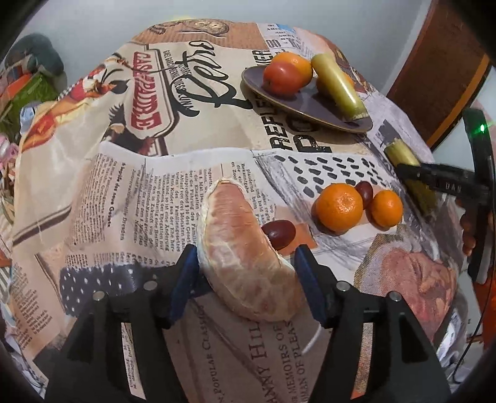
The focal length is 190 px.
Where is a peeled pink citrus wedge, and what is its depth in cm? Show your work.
Location: (238, 235)
Edge pixels: (208, 279), (269, 240)
Apparent size = sqrt((269 - 208)^2 + (279 - 240)^2) = 72 px
Actual size ≈ 4.1 cm
Distance from the camera = focal length * actual size / apparent size = 190 * 4.1 / 72 = 10.8 cm
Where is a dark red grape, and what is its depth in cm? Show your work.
Location: (279, 232)
Edge pixels: (274, 220), (288, 244)
Apparent size = sqrt((288 - 274)^2 + (244 - 220)^2) = 28 px
Actual size ≈ 1.9 cm
Distance from the camera = focal length * actual size / apparent size = 190 * 1.9 / 28 = 12.9 cm
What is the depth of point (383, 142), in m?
0.229
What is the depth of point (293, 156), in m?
0.174
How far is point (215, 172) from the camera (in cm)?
15.3
